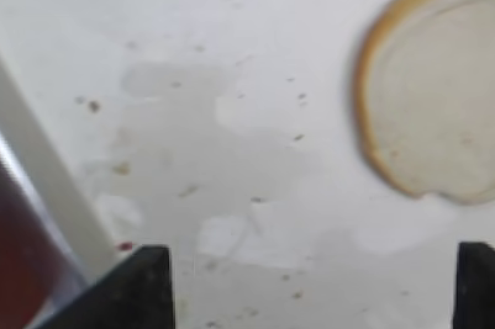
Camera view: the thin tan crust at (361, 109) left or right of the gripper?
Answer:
Right.
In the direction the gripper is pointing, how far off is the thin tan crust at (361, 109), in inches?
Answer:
4.9in.
